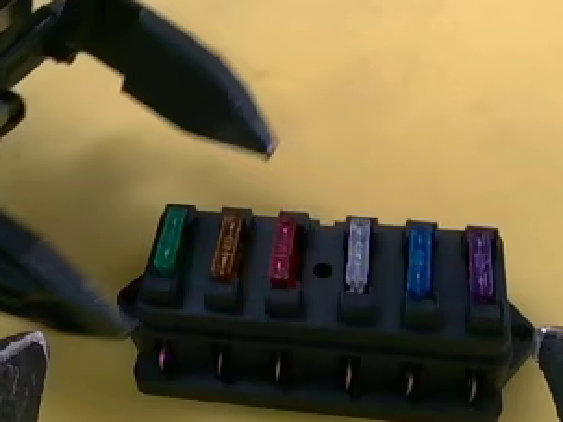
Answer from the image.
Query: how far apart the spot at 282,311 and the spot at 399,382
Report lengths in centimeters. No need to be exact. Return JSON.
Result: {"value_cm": 3}
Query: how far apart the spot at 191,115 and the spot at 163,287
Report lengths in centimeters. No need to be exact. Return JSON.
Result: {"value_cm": 6}
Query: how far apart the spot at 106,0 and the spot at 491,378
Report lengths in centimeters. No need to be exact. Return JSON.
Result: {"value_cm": 15}
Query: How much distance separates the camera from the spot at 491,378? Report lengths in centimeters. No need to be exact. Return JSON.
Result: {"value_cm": 18}
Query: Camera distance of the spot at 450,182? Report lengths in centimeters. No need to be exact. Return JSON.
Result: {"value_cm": 24}
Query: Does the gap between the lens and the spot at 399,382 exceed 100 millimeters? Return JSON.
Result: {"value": true}
